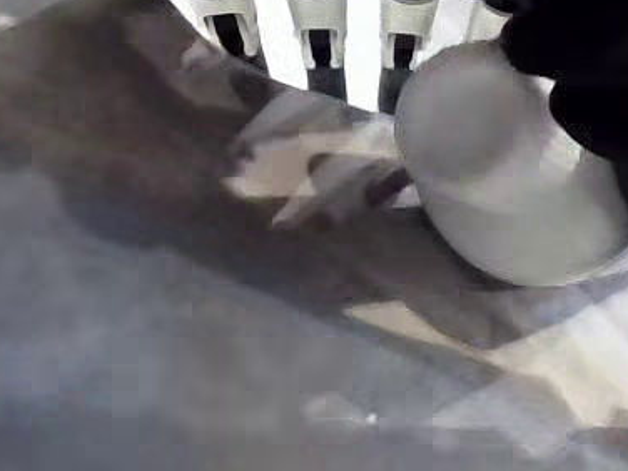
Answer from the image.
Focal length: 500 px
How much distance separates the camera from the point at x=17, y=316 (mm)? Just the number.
112
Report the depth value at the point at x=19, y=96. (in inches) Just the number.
5.0
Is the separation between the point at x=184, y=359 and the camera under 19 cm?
yes
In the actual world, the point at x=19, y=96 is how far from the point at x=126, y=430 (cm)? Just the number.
8.1
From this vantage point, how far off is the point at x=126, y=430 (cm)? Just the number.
11.3
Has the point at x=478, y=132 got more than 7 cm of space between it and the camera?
yes
